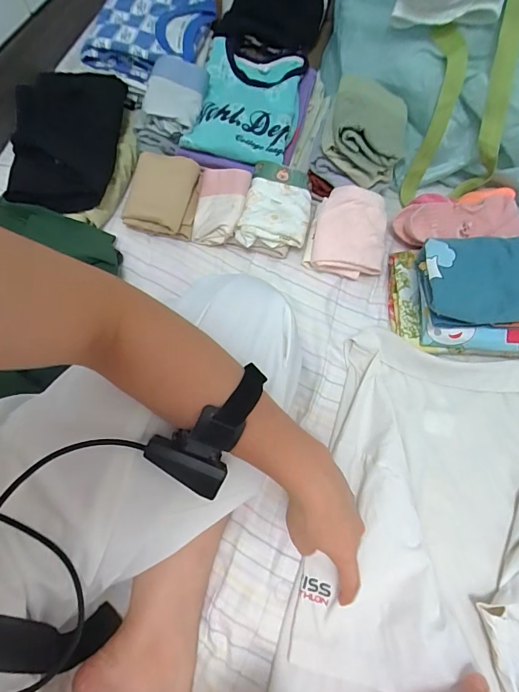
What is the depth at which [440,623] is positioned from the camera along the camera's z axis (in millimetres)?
379

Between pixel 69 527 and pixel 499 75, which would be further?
pixel 499 75

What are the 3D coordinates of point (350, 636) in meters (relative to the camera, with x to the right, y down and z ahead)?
(0.088, 0.281, 0.388)

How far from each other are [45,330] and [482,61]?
1.867 ft

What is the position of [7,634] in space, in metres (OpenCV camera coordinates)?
(-0.188, 0.215, 0.300)

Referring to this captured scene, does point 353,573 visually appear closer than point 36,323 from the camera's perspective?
No

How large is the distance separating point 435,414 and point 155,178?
0.484 meters

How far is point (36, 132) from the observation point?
562mm

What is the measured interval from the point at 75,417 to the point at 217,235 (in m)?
0.290

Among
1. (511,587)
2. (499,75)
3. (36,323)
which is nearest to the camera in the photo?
(36,323)

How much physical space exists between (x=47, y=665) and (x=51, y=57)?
783 millimetres

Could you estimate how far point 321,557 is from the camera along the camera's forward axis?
416mm

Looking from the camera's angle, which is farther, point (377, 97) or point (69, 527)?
point (377, 97)

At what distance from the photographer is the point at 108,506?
1.188ft

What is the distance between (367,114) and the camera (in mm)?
519

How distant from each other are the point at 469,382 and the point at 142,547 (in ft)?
1.268

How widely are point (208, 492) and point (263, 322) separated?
161 millimetres

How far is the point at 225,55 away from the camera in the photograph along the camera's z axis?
607 mm

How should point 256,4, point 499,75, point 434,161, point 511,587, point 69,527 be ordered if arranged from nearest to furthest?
point 69,527
point 511,587
point 499,75
point 434,161
point 256,4

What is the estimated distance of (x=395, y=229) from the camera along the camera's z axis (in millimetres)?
532

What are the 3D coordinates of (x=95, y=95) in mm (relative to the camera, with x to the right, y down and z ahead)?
(-247, -377, 605)

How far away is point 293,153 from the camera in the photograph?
59.7 cm

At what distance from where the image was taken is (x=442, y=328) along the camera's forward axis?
1.483ft
